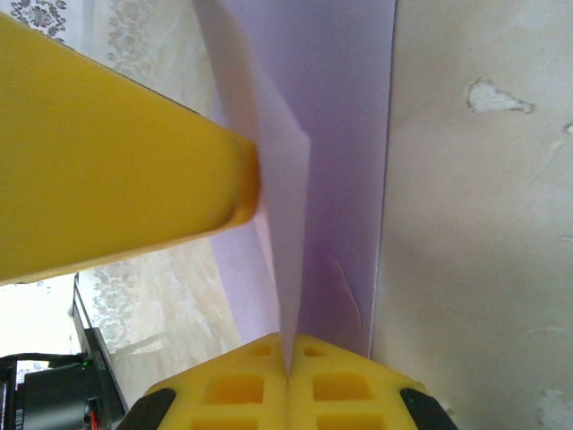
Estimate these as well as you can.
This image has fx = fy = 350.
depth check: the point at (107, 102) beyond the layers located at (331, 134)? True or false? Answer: False.
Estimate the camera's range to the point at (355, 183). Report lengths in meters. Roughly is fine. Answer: About 0.09 meters.
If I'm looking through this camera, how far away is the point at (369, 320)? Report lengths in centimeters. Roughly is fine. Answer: Close to 9 centimeters.
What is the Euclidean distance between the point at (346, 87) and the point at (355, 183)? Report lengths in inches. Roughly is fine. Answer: Just about 1 inch.
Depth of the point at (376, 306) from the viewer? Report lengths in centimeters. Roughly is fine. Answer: 8 centimeters.
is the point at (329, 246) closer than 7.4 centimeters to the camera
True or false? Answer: False.
